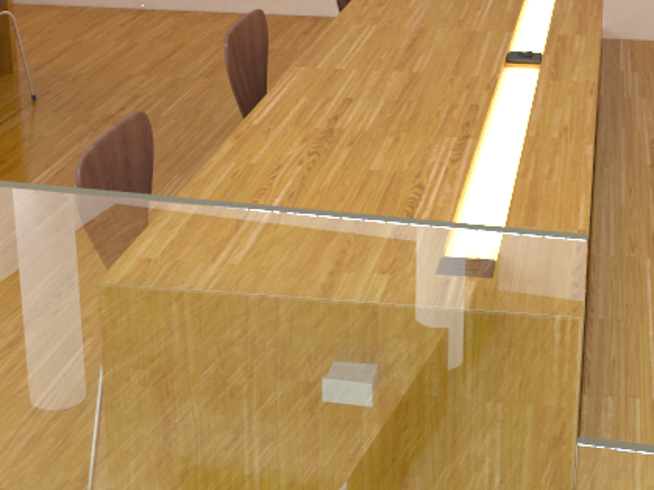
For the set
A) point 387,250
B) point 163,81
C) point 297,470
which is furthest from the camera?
point 163,81

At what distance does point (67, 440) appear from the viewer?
2.27 meters

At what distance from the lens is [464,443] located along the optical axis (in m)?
2.07

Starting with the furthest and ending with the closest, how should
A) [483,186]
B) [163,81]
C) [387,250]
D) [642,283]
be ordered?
[163,81], [642,283], [483,186], [387,250]

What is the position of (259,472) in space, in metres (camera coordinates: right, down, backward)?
(-0.10, 0.35, -2.19)

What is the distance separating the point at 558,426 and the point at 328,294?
385 millimetres

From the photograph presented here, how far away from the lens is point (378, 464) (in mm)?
2123

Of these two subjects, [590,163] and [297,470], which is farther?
[590,163]

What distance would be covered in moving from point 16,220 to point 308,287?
47 centimetres

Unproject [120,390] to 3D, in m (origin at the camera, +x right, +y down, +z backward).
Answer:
(-0.32, 0.23, -2.21)

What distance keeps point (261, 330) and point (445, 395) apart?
0.96 ft

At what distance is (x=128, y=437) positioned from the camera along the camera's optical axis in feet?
7.33

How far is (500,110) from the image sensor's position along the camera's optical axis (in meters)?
3.15

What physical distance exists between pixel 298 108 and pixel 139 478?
3.62 feet

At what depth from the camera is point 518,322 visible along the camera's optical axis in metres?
1.97

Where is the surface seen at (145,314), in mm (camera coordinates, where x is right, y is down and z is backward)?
(-275, 105, -2142)

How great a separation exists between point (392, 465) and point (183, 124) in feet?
10.2

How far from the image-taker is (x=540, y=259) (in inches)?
76.0

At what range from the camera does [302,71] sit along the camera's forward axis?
134 inches

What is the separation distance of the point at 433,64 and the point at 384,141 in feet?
2.12

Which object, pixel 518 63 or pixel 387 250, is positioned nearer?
pixel 387 250

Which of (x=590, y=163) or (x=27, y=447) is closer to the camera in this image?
(x=27, y=447)

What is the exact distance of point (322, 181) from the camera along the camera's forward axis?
2.64 m
